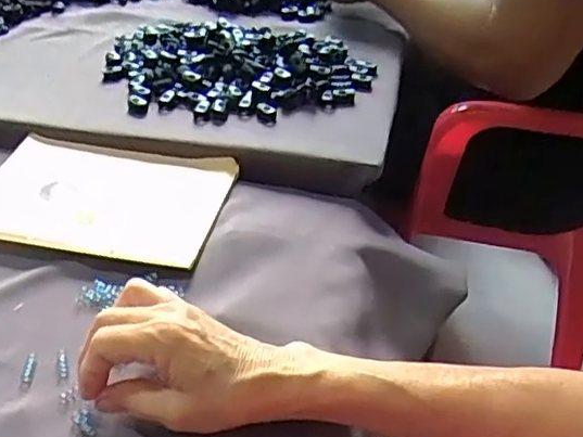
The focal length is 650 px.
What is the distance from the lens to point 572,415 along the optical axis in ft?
1.23

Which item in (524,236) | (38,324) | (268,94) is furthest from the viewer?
(524,236)

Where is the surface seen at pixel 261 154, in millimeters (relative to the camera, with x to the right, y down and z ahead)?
(-28, -58, 587)

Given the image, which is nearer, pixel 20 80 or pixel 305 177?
pixel 305 177

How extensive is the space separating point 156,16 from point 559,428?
26.85 inches

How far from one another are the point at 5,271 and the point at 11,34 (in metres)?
0.43

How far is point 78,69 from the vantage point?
711 millimetres

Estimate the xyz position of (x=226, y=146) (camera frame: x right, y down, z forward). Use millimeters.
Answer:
(-60, -66, 592)

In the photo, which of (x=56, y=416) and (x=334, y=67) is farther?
(x=334, y=67)

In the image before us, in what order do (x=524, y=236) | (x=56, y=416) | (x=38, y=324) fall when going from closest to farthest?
(x=56, y=416), (x=38, y=324), (x=524, y=236)

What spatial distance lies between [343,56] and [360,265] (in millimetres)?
297

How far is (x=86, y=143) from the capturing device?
609mm

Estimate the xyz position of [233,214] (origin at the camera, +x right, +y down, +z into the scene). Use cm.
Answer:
(-4.8, -0.4, 53.7)

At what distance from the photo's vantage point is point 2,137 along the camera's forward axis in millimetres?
629

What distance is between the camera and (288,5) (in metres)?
0.86

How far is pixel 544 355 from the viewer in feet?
3.95

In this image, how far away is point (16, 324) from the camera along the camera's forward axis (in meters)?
0.45

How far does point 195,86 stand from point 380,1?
0.28 meters

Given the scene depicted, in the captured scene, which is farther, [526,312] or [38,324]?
[526,312]

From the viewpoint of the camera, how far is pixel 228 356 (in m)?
0.37

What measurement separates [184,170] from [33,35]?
1.222 ft

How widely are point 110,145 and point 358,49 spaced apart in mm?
311

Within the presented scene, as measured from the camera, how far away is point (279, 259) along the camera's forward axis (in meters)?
0.50
